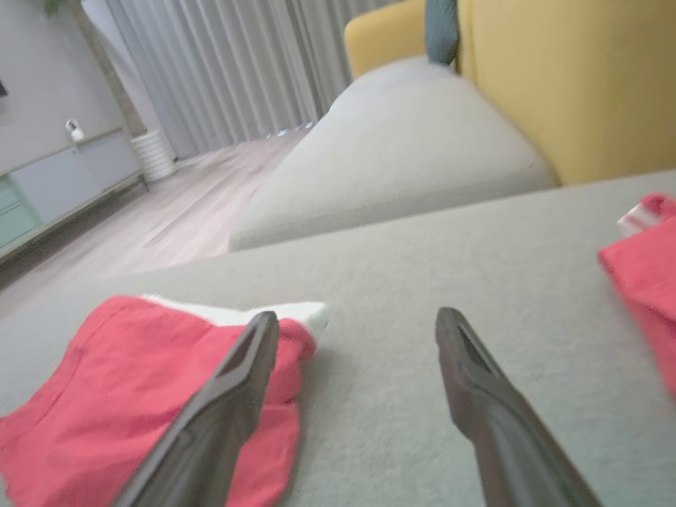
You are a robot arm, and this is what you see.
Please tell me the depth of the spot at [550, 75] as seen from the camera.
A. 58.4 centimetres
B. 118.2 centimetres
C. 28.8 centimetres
A
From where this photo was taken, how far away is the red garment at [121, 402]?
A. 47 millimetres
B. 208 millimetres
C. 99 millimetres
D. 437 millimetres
B
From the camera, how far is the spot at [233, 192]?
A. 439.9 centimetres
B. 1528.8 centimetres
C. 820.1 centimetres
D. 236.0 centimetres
D
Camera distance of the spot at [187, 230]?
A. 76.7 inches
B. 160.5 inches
A
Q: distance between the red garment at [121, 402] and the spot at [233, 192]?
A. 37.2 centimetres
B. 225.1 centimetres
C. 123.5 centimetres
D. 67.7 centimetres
B
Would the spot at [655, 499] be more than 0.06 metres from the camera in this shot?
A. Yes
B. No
A
